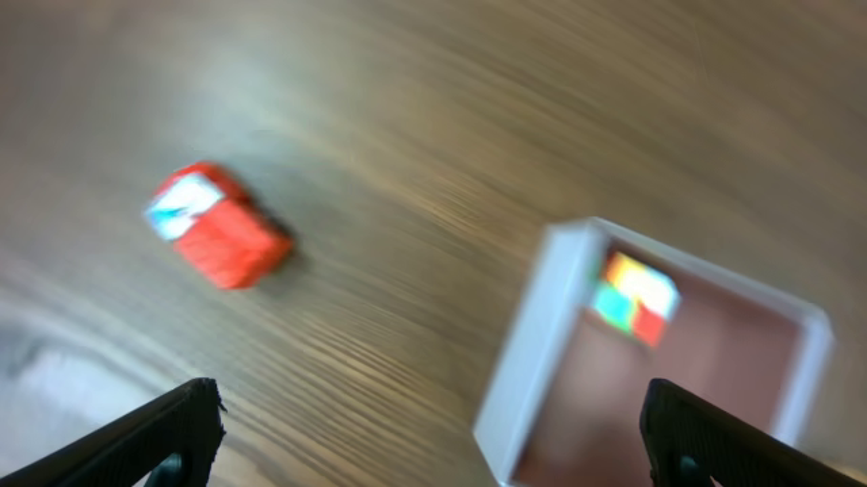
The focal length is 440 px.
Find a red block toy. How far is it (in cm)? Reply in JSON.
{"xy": [203, 215], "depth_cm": 29.5}
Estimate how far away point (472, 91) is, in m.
0.383
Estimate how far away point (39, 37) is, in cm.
34.6
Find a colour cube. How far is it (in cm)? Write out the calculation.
Position in the image: (637, 298)
Opposite edges: (619, 329), (651, 268)
Apparent size = √((651 − 619)² + (329 − 268)²) = 69 px
True size ≈ 5.4 cm
Distance = focal length × true size ÷ apparent size = 440 × 5.4 ÷ 69 = 34.4 cm
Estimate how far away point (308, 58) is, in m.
0.368
